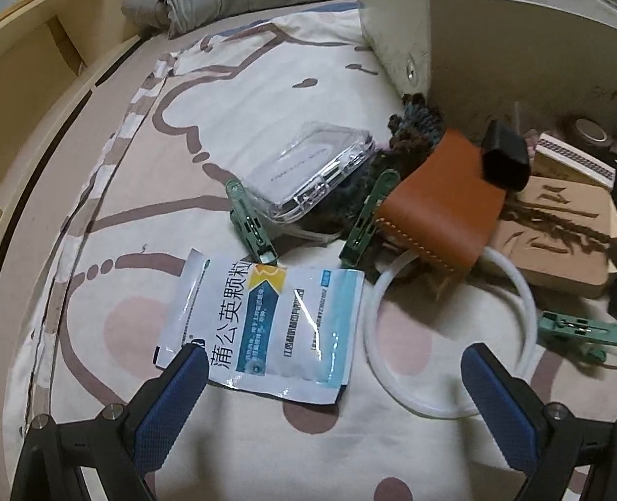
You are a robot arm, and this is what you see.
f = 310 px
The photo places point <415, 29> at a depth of 13.9 centimeters.
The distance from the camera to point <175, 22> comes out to 48.4 centimeters.
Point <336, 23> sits 32.9 centimeters from the camera.
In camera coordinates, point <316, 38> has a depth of 32.7 centimeters.
